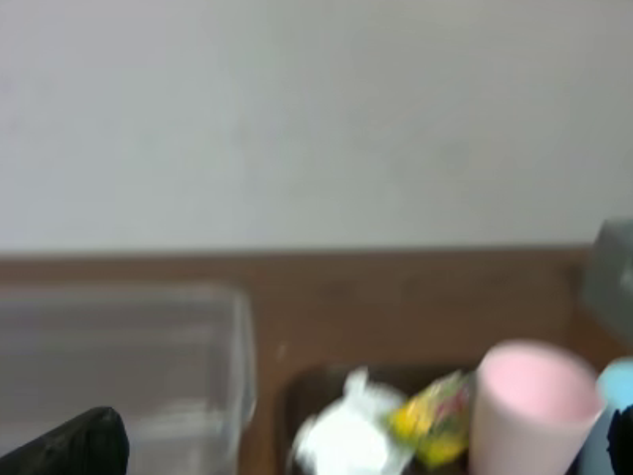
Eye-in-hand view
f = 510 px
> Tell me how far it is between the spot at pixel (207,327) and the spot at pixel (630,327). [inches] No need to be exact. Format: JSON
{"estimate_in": 17}
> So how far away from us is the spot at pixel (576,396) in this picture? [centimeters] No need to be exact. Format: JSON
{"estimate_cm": 31}
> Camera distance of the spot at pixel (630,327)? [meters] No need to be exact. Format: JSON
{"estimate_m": 0.50}
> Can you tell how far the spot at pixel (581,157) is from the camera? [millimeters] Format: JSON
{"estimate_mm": 686}
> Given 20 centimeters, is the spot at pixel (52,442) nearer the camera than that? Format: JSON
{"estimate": true}
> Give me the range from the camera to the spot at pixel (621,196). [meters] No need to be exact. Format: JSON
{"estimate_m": 0.73}
